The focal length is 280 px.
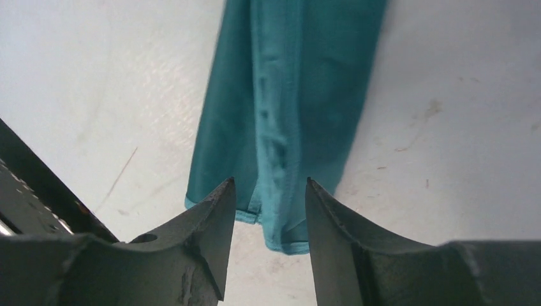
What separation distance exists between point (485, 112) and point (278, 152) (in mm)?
143

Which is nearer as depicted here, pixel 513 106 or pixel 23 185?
pixel 513 106

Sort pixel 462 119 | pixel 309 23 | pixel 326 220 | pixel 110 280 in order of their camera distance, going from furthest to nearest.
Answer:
pixel 462 119
pixel 309 23
pixel 326 220
pixel 110 280

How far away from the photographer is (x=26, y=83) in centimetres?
19.1

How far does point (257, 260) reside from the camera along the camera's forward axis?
23.7 centimetres

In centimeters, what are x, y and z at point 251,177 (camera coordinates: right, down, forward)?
(-1.6, 1.8, 20.5)

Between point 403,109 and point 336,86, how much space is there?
50 millimetres

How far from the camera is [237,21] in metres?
0.166

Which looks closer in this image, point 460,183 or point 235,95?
point 235,95

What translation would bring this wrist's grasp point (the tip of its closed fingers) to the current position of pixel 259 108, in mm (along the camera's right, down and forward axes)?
(-7, -46, 27)

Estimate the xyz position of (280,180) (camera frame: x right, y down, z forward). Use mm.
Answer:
(5, 18, 187)

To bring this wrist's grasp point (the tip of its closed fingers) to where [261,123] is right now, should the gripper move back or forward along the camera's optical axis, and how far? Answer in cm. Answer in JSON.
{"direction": "forward", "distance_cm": 2.9}

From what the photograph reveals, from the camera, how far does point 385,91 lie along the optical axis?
18.2 cm

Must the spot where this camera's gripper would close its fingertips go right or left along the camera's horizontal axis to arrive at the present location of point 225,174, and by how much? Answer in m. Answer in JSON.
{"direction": "left", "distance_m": 0.033}

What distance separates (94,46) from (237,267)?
0.201 m

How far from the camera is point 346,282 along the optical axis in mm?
68

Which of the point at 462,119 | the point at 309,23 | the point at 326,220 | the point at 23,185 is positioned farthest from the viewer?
the point at 23,185

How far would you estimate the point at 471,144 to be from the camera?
0.630 feet

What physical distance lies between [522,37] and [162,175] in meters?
0.258

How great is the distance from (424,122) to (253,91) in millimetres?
119

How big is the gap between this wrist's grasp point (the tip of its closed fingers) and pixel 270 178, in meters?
0.038

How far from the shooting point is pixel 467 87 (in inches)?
7.04

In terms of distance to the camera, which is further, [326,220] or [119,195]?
[119,195]

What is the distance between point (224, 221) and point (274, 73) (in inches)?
3.82

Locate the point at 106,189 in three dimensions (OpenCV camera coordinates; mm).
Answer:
(-133, 29, 219)

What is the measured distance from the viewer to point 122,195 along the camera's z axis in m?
0.220

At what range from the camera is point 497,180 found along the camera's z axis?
0.658ft
